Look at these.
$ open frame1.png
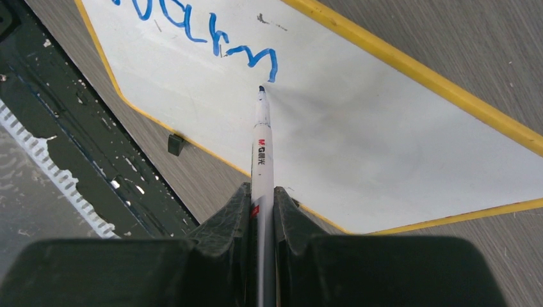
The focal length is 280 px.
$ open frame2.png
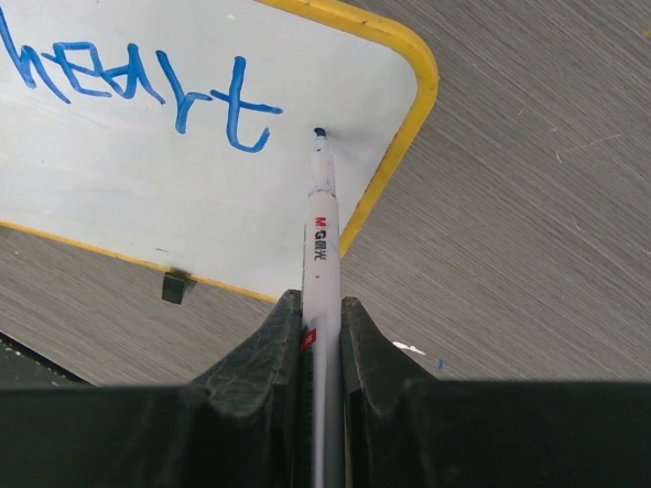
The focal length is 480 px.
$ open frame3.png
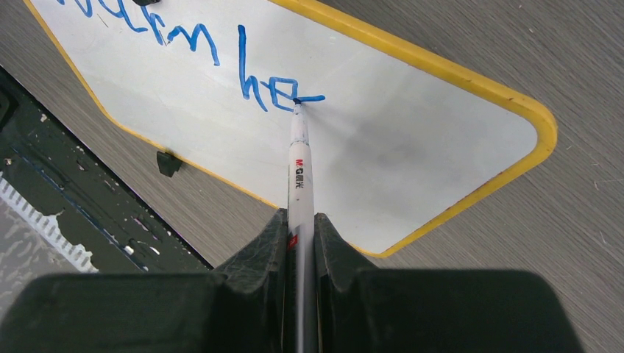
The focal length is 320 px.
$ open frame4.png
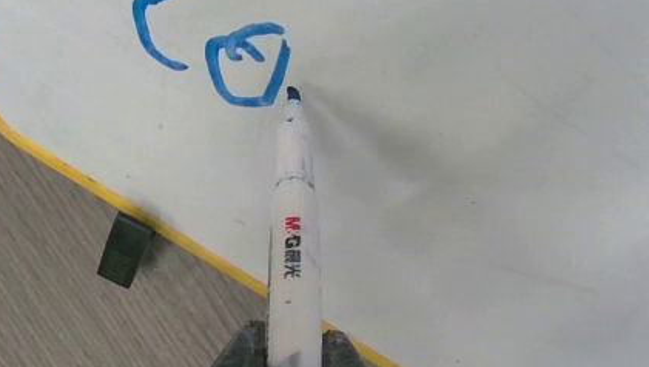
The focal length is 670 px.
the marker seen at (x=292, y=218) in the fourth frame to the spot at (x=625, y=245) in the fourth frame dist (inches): 3
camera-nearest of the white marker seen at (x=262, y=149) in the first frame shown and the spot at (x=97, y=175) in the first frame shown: white marker seen at (x=262, y=149) in the first frame shown
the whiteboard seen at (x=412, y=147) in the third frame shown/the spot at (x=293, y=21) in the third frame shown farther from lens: whiteboard seen at (x=412, y=147) in the third frame shown
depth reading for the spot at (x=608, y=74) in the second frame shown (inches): 12
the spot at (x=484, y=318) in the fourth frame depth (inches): 8
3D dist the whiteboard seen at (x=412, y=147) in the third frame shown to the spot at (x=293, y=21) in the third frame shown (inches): 3
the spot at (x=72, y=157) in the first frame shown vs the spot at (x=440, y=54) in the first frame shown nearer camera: spot at (x=440, y=54) in the first frame shown
